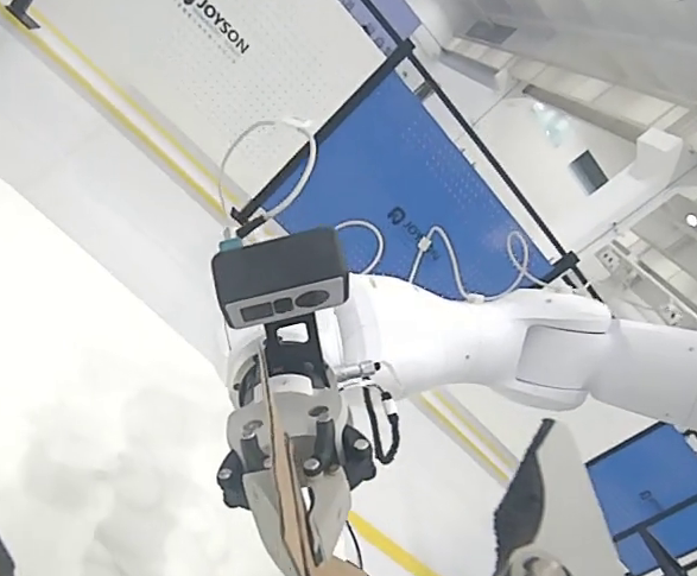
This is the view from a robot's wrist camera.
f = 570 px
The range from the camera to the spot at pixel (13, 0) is 2.608 meters.
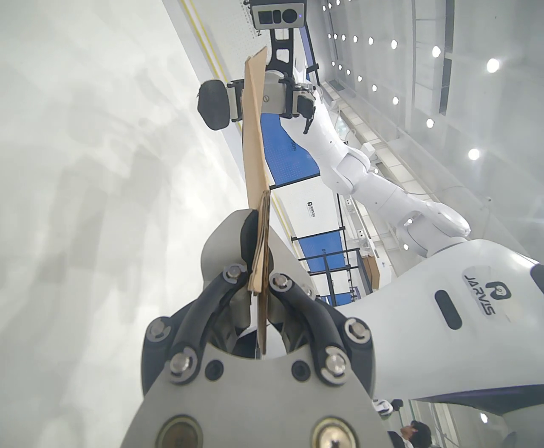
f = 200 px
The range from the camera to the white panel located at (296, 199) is 3.754 meters.
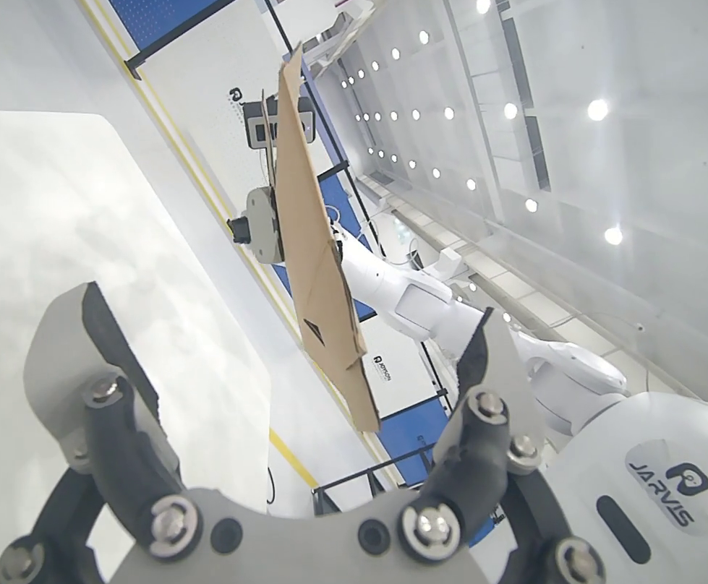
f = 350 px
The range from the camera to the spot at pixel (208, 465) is 0.408 meters.
